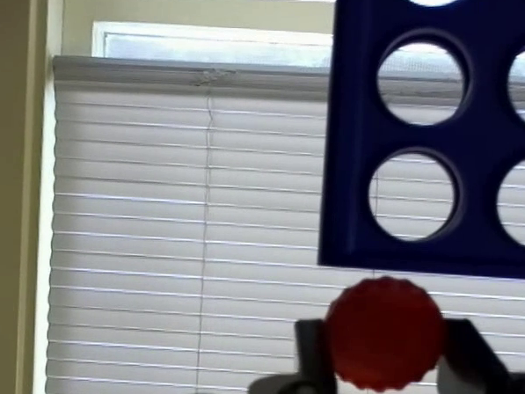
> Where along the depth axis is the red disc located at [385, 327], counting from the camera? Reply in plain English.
The distance between the lens and the red disc located at [385, 327] is 15.4 cm.
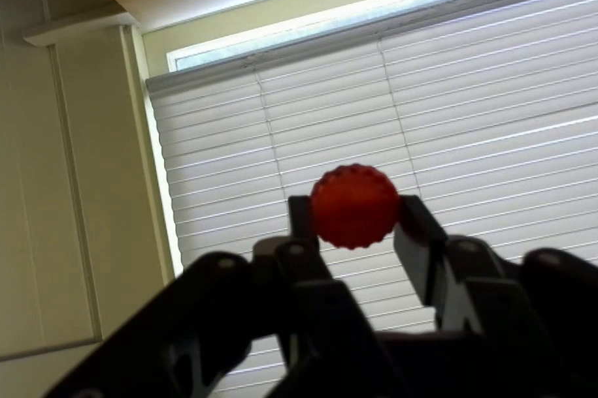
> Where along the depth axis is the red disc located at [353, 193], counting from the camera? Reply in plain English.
The distance between the lens and the red disc located at [353, 193] is 15.6 cm.
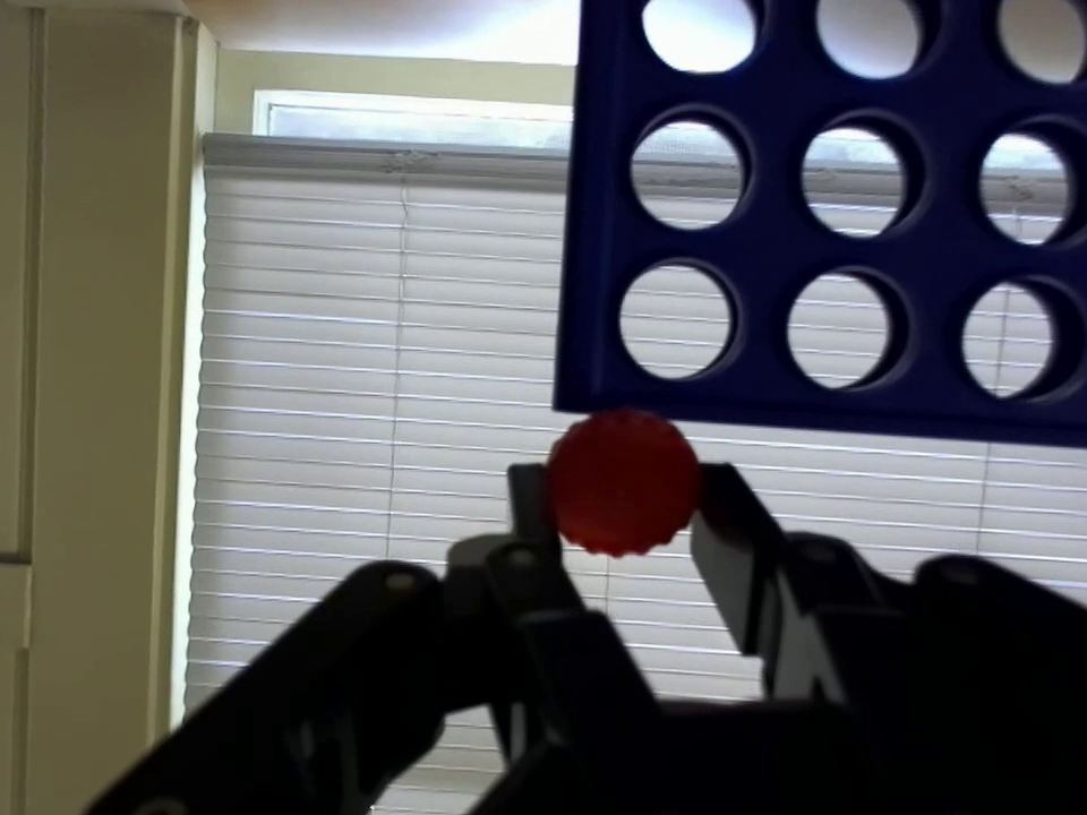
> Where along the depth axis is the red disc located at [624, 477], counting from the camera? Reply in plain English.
The distance between the lens and the red disc located at [624, 477] is 15.6 cm.
